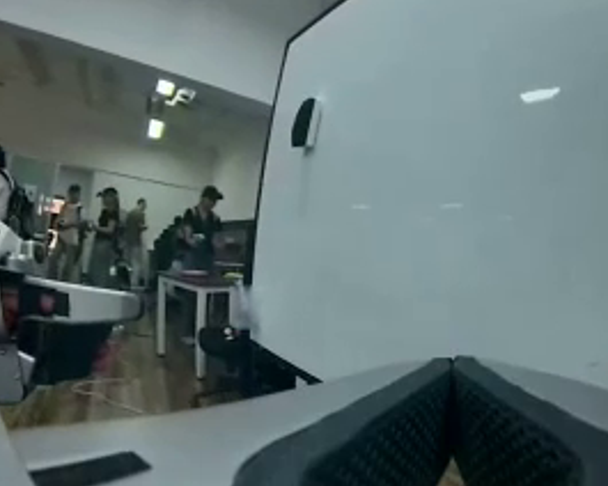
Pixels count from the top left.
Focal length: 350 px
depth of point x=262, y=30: 2.8 m.
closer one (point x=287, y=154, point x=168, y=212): Point x=287, y=154.
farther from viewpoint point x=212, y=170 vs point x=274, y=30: Point x=212, y=170.
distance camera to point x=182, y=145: 5.3 m.
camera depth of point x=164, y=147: 5.2 m.
